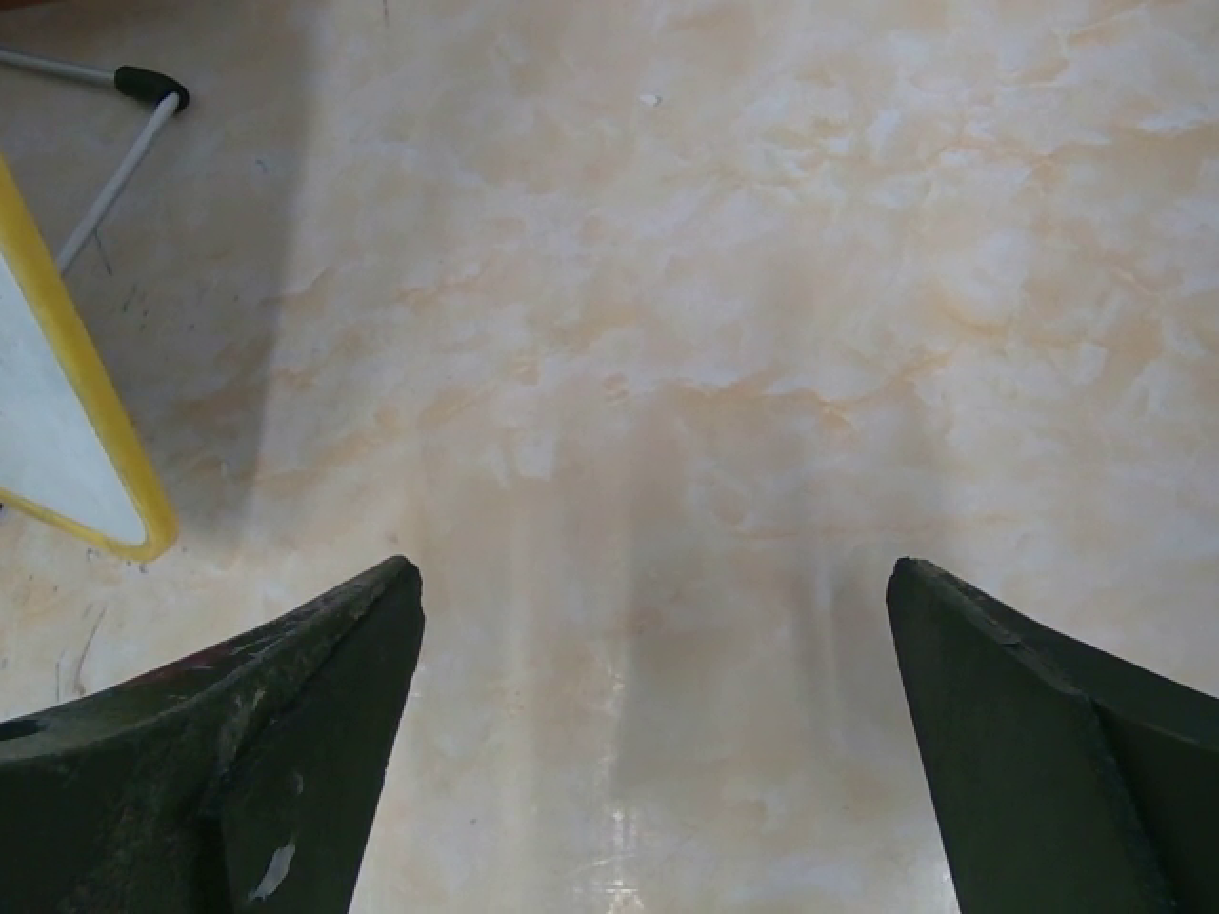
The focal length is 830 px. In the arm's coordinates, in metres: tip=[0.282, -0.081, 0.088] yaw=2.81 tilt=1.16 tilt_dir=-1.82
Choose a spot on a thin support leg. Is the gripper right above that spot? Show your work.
Thin support leg: pixel (126, 170)
Going straight down, the gripper lands at: (717, 617)
Error right in the picture ≈ -0.209 m
Error up in the picture ≈ 0.159 m
Picture right, in the arm's axes = (cos(yaw), sin(yaw)) = (cos(2.81), sin(2.81)) = (-0.946, 0.326)
Picture up, in the arm's axes = (-sin(yaw), cos(yaw)) = (-0.326, -0.946)
Move = error right * picture right + error up * picture up = -0.209 * (-0.946, 0.326) + 0.159 * (-0.326, -0.946) = (0.146, -0.219) m
Goal = tip + move = (0.282, -0.081) + (0.146, -0.219) = (0.428, -0.300) m
Length of the move = sqrt(0.146^2 + (-0.219)^2) = 0.263 m
Lined up (within 0.02 m)? 0.263 >= 0.02, so no
